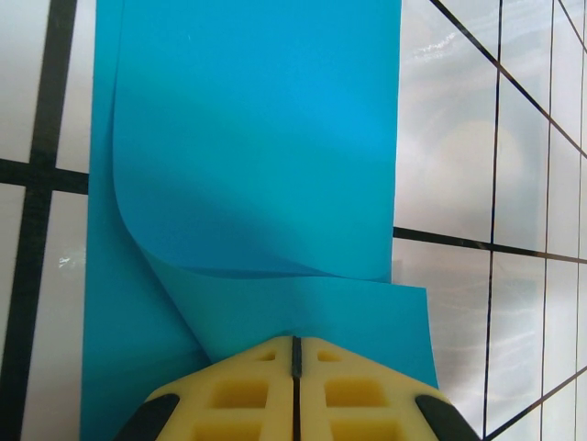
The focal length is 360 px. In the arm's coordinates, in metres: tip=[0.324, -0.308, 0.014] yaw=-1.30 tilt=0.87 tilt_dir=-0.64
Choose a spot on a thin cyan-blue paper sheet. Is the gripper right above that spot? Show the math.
Thin cyan-blue paper sheet: pixel (243, 124)
Spot straight below the gripper: (283, 349)
Offset right in the image ~ -0.014 m
Offset up in the image ~ 0.058 m
Image right, in the arm's axes = (cos(yaw), sin(yaw)) = (cos(-1.30), sin(-1.30)) = (0.267, -0.964)
Image up, in the arm's axes = (-sin(yaw), cos(yaw)) = (0.964, 0.267)
Move = offset right * image right + offset up * image up = -0.014 * (0.267, -0.964) + 0.058 * (0.964, 0.267) = (0.052, 0.029) m
New position = tip + move = (0.324, -0.308) + (0.052, 0.029) = (0.376, -0.279) m
Length of the move = sqrt(0.052**2 + 0.029**2) = 0.060 m
Lined up (within 0.02 m)? 0.060 >= 0.02, so no
